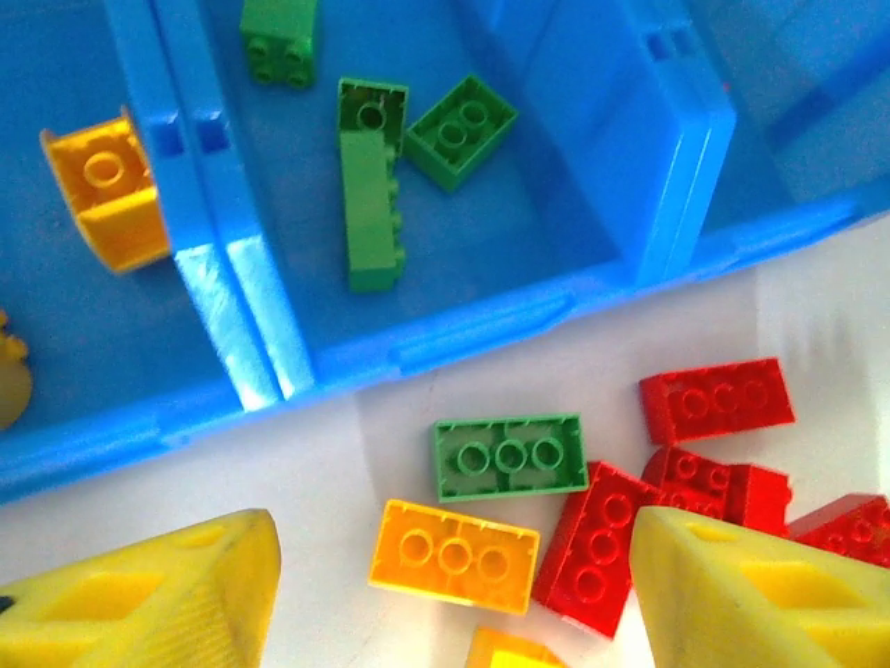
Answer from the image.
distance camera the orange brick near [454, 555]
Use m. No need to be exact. 0.22m, roughly.
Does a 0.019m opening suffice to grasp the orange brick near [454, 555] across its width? no
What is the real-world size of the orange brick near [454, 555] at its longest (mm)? It's about 64mm long.
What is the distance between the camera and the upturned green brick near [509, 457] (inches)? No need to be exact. About 9in.
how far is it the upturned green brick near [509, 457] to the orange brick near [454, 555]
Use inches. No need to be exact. It comes to 2in.
